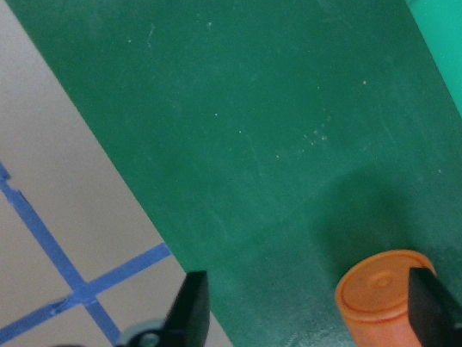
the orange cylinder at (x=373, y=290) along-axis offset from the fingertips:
0.02 m
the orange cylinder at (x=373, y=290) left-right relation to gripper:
right
